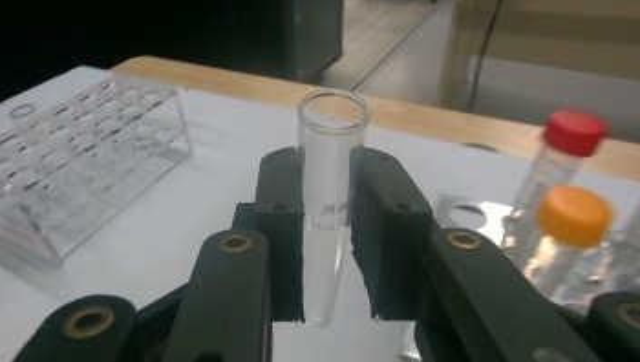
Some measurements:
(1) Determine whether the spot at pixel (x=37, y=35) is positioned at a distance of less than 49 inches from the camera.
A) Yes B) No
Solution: A)
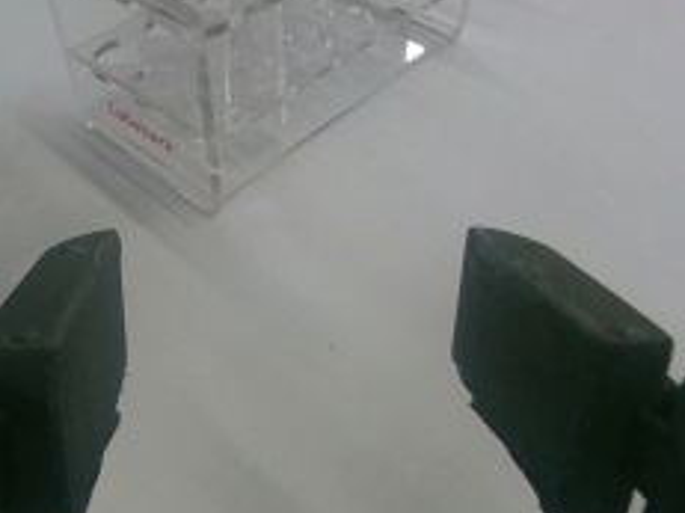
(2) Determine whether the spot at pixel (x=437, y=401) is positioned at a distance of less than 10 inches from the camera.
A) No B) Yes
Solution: B)
